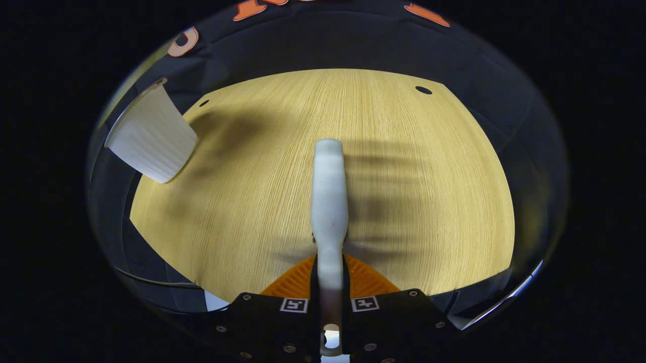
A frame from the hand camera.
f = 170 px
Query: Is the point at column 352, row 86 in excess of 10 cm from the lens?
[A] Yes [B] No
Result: A
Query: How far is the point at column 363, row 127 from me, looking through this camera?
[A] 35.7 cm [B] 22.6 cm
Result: B
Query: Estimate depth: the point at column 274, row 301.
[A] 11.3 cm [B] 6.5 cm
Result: B
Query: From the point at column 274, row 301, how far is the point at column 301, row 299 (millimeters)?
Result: 15 mm
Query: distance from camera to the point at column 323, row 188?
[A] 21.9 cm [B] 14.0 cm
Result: B
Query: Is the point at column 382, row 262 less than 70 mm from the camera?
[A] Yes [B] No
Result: B
